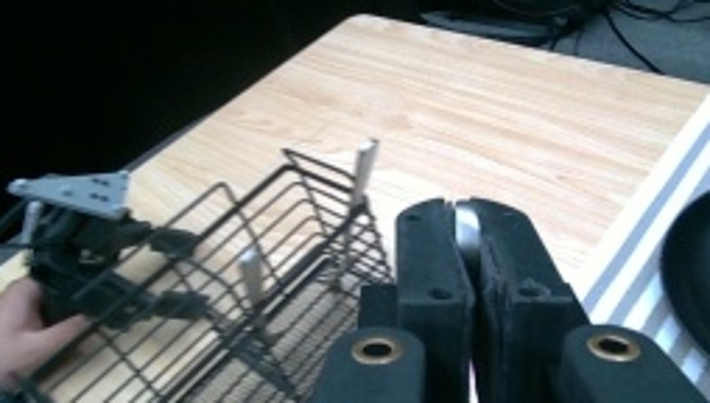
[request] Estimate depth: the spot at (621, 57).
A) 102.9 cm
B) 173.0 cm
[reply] B) 173.0 cm
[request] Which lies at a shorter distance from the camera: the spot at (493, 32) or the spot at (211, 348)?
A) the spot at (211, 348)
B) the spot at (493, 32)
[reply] A) the spot at (211, 348)
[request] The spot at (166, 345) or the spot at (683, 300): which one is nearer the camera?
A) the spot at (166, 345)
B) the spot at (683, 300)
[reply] B) the spot at (683, 300)
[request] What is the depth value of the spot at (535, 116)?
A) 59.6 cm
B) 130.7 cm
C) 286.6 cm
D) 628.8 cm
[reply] A) 59.6 cm
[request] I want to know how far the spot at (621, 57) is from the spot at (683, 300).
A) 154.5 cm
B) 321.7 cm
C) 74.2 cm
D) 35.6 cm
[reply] A) 154.5 cm
